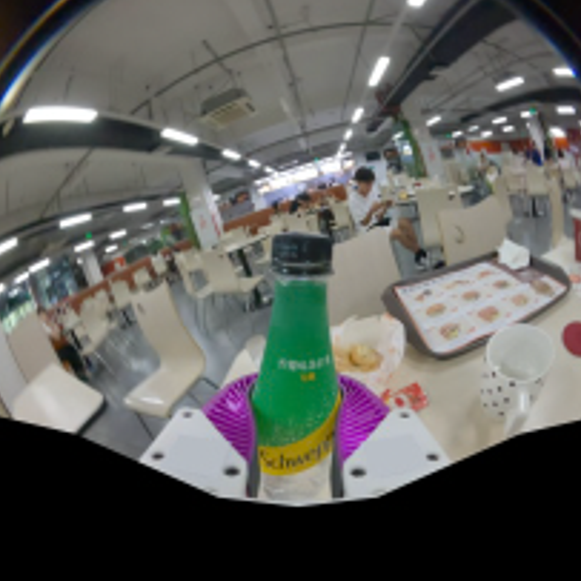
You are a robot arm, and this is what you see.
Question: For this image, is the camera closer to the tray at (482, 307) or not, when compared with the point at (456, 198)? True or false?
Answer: True

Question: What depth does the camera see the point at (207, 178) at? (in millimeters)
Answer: 6521 mm

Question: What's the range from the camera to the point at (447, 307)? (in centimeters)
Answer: 40.8 cm

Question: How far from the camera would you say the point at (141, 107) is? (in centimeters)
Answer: 260.0 cm

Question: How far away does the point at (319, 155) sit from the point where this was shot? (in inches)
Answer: 261.0 in

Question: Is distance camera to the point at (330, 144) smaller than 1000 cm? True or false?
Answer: True

